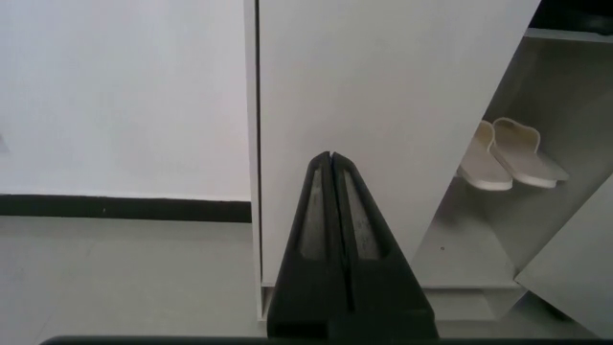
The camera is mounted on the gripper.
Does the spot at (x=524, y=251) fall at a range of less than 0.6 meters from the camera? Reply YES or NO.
YES
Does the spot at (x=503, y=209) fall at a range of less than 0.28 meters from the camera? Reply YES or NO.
NO
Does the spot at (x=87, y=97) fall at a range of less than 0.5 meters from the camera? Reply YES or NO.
YES
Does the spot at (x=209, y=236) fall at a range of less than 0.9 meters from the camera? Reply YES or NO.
YES
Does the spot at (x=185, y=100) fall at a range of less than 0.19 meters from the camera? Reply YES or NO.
NO
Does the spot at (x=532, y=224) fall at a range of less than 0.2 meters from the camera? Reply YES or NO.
NO
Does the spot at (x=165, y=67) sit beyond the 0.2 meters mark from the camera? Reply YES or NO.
YES
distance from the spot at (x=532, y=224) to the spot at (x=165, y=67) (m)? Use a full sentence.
The segment joining the spot at (x=532, y=224) and the spot at (x=165, y=67) has a length of 0.474 meters.
